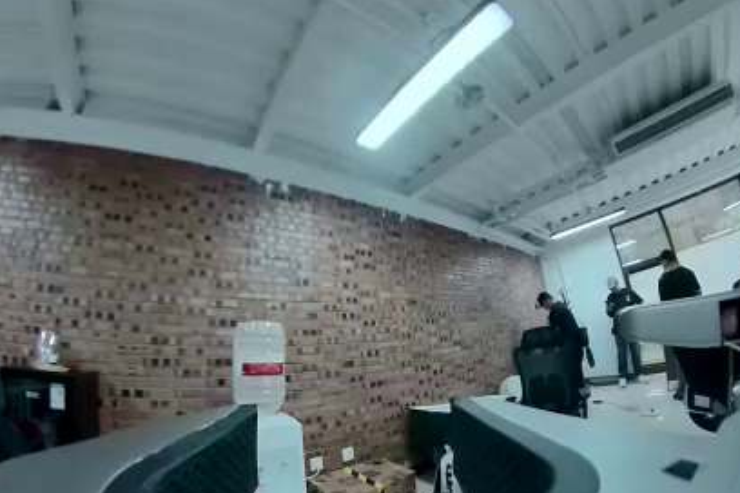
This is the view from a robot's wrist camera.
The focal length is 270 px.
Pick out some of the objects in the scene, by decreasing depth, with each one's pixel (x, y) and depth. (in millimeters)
- black office chair: [550, 374]; 1963 mm
- clear water jug: [258, 345]; 1172 mm
- white fluorescent ceiling light: [476, 38]; 1028 mm

